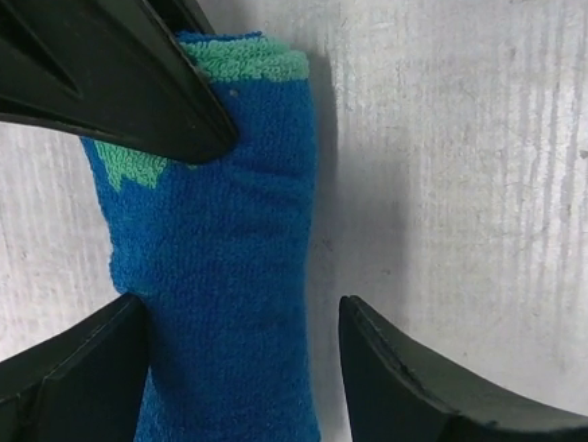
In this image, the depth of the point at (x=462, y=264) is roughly 6.4 inches.
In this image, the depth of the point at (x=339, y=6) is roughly 6.1 inches.
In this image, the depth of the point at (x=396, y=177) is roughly 6.4 inches.
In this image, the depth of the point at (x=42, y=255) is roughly 7.6 inches.
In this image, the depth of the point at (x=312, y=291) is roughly 6.9 inches.
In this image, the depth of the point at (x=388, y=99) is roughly 6.2 inches.
